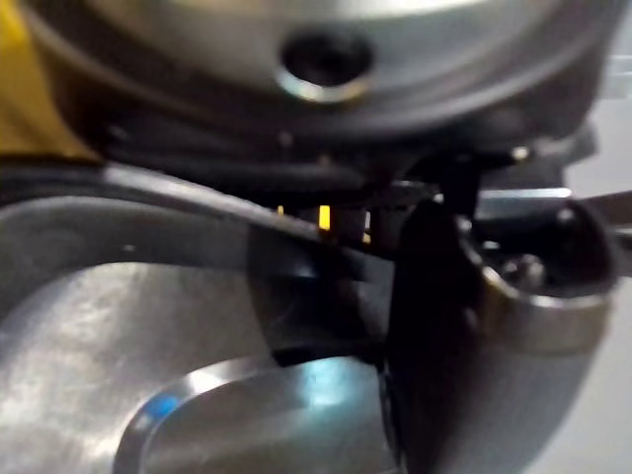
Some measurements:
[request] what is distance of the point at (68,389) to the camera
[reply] ~0.083 m
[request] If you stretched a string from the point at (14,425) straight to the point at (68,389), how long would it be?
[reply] ~0.016 m
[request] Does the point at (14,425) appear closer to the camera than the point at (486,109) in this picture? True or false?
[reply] False
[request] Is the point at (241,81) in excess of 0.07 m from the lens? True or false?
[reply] False
